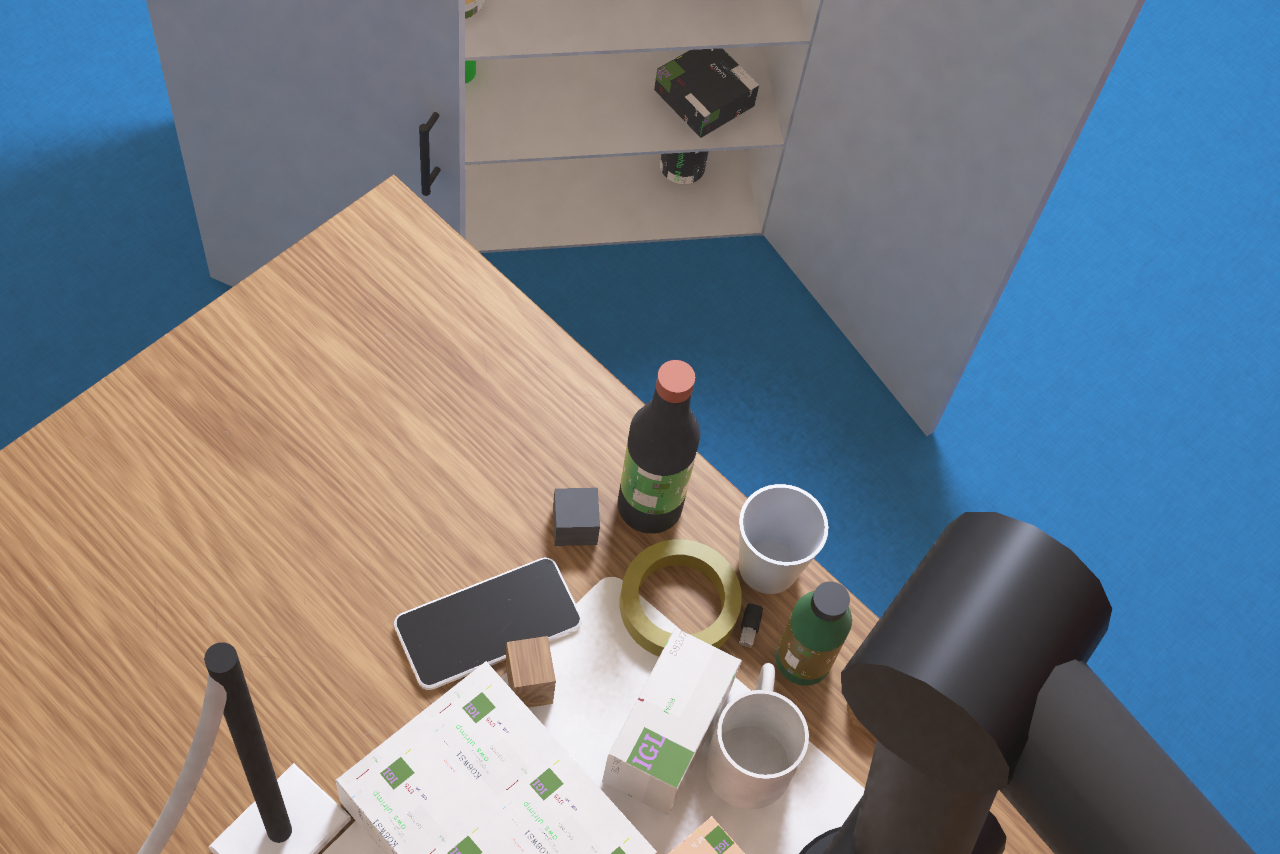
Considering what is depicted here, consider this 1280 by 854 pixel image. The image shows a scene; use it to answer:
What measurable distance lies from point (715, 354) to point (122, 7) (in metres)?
1.106

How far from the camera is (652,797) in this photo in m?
1.431

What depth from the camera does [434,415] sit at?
161.7 cm

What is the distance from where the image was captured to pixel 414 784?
4.544 ft

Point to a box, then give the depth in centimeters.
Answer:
[670, 721], 141.3 centimeters

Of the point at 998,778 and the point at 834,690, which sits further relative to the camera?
the point at 834,690

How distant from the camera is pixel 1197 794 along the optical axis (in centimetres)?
93.6

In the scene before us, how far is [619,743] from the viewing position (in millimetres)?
1400

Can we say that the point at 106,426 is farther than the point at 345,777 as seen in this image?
Yes

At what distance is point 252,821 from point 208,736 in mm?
307

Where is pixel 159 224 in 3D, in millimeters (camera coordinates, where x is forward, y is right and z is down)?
(2573, -709, -299)

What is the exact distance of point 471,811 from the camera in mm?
1378

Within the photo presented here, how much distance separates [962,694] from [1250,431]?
181.6cm

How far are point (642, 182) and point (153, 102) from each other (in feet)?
2.498

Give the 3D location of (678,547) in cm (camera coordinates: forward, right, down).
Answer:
(154.4, 3.4, 10.7)

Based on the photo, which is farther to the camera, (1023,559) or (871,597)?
(871,597)

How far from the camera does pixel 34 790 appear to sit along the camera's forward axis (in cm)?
141.9

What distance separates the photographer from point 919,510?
8.050 ft
